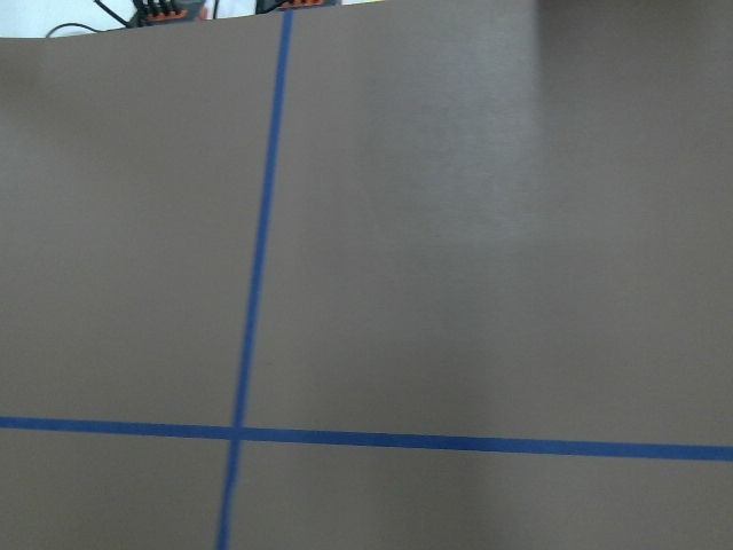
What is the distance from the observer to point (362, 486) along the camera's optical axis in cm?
40.5

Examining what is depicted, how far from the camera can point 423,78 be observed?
1.560 ft

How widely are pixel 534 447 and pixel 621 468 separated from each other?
60 mm

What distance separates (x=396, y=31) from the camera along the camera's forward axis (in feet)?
1.61

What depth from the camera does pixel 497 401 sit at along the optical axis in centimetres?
40.2

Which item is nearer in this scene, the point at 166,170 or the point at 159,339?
the point at 159,339

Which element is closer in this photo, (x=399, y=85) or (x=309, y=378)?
(x=309, y=378)

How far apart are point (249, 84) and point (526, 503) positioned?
43.5 cm

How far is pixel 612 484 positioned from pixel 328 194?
316mm

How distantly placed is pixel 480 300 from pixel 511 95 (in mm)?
182

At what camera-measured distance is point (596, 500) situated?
0.37 m

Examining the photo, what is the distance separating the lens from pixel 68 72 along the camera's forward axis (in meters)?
0.55

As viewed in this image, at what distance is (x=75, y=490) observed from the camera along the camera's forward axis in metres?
0.45

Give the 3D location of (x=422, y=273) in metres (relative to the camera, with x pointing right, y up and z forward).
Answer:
(0.045, 0.000, 0.435)

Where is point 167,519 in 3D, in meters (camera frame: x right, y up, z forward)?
(-0.161, -0.199, 0.426)

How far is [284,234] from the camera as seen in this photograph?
465 millimetres

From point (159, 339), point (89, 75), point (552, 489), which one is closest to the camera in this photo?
point (552, 489)

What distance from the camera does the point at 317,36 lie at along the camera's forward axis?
0.51m

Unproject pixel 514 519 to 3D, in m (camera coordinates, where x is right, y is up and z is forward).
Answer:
(0.107, -0.178, 0.381)

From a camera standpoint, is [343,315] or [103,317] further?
[103,317]

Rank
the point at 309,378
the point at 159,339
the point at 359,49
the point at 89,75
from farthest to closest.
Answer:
the point at 89,75, the point at 359,49, the point at 159,339, the point at 309,378

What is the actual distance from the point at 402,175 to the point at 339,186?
0.06 metres

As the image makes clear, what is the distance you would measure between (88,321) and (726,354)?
1.718ft
